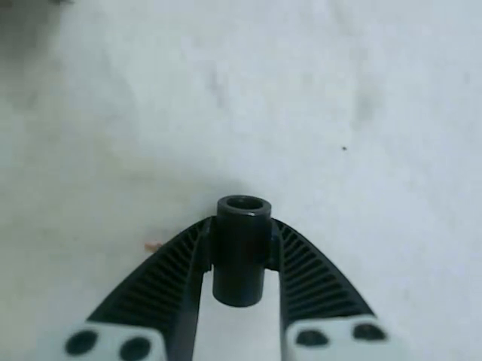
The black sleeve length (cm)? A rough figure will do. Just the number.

4

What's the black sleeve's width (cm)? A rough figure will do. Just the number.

2

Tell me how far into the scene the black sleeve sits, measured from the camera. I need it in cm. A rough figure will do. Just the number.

12

